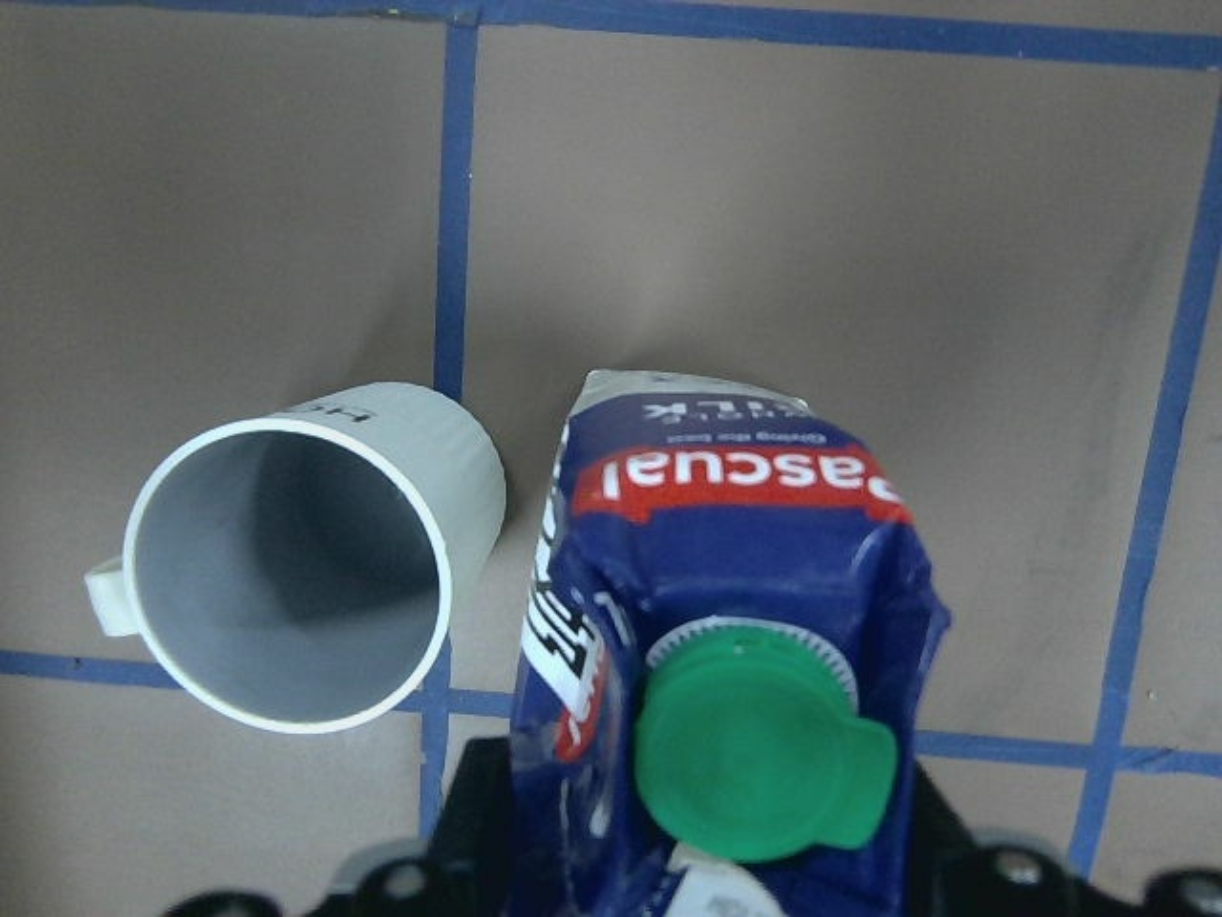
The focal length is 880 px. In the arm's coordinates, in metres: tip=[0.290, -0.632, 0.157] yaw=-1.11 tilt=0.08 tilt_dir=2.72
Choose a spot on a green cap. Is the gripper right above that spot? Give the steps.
Green cap: pixel (764, 755)
Spot straight below the gripper: (682, 784)
Error right in the picture ≈ 0.011 m
Error up in the picture ≈ 0.026 m
Picture right, in the arm's axes = (cos(yaw), sin(yaw)) = (cos(-1.11), sin(-1.11)) = (0.445, -0.896)
Picture up, in the arm's axes = (-sin(yaw), cos(yaw)) = (0.896, 0.445)
Move = error right · picture right + error up · picture up = 0.011 · (0.445, -0.896) + 0.026 · (0.896, 0.445) = (0.028, 0.002) m
New position = tip + move = (0.290, -0.632) + (0.028, 0.002) = (0.318, -0.630) m
Distance to move = √(0.028² + 0.002²) = 0.028 m
Lined up (within 0.02 m)? 0.028 ≥ 0.02, so no
